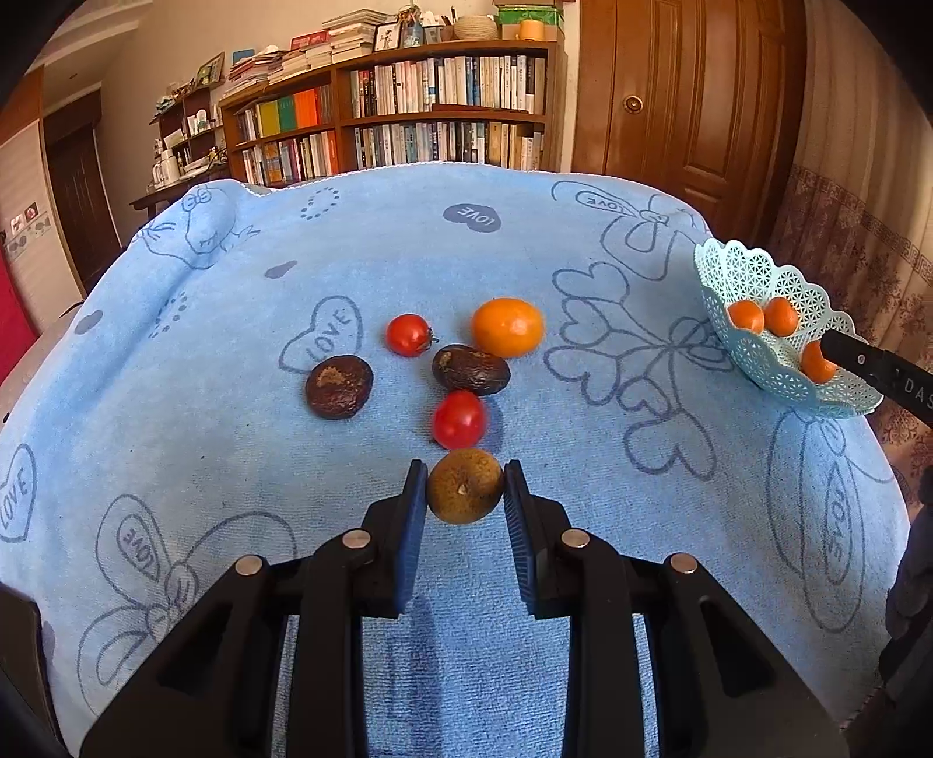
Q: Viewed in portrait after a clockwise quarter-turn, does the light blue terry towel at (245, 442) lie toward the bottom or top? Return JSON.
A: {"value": "top"}
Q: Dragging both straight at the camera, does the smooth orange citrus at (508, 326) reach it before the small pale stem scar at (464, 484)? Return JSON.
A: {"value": "no"}
